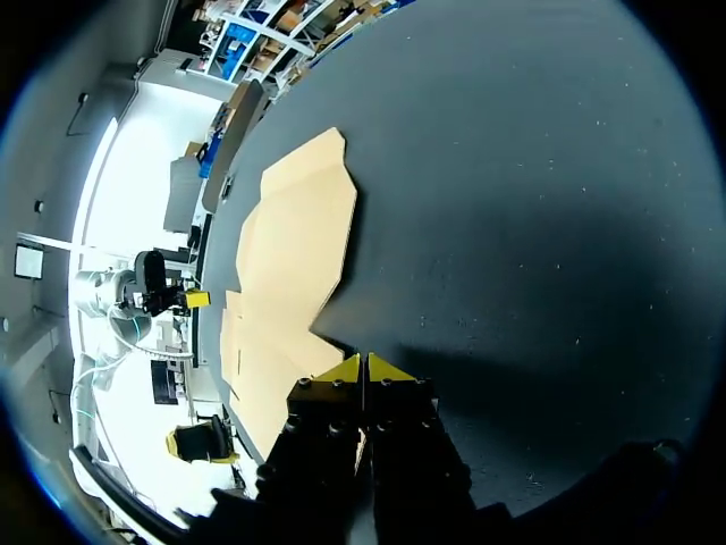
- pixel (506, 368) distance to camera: 0.082 metres
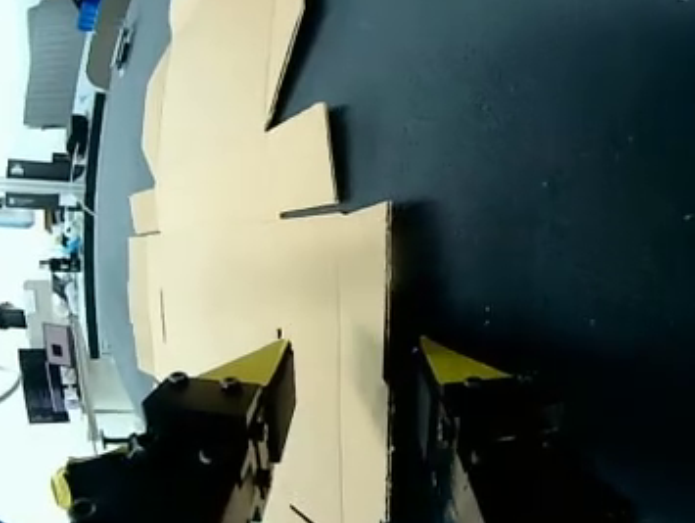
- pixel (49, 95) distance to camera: 2.249 metres
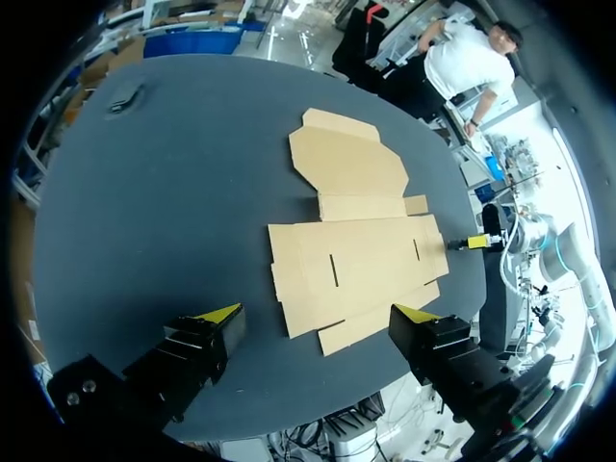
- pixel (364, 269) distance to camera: 0.296 metres
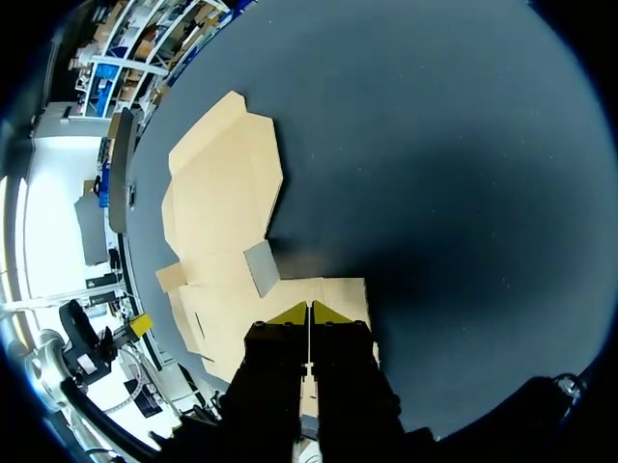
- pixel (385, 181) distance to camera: 0.126 metres
